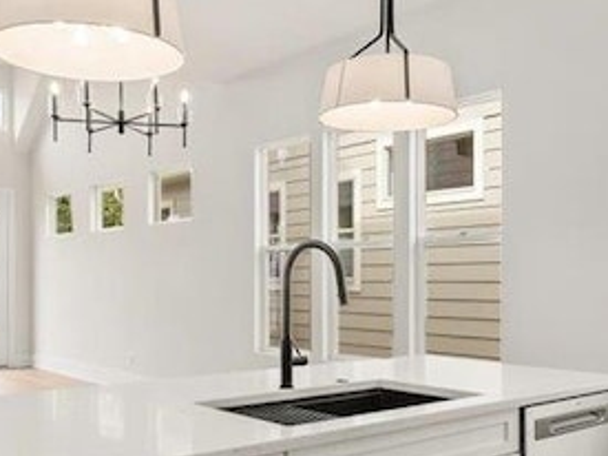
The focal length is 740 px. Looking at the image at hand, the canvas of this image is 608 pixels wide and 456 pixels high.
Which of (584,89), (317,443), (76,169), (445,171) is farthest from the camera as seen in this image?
(76,169)

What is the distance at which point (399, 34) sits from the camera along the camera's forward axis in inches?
209

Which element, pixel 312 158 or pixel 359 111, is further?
pixel 312 158

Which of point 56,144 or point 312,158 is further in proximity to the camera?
point 56,144

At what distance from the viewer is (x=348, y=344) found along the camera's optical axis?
18.9 ft

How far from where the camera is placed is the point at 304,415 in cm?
214

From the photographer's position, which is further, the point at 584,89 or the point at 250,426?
the point at 584,89

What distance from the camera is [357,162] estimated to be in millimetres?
5689

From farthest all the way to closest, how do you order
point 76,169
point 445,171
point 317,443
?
point 76,169 → point 445,171 → point 317,443

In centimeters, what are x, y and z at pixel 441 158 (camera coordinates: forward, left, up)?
(510, -92, 45)

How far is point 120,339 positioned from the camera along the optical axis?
8.12 m

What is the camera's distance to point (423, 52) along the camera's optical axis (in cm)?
507

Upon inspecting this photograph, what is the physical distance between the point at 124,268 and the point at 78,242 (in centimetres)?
114

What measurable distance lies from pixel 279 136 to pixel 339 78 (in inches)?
143

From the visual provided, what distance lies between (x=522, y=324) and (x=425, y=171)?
126cm

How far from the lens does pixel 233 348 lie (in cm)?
658

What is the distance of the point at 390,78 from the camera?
8.32ft

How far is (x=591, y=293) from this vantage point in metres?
4.16

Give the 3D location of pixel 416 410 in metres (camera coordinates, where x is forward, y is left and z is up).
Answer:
(1.96, -0.30, -0.49)

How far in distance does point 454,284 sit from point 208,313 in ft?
8.94

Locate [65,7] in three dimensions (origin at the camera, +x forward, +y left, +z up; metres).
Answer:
(1.66, 0.52, 0.48)

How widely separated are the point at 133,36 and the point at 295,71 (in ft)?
13.6

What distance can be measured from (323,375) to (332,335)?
10.5 ft
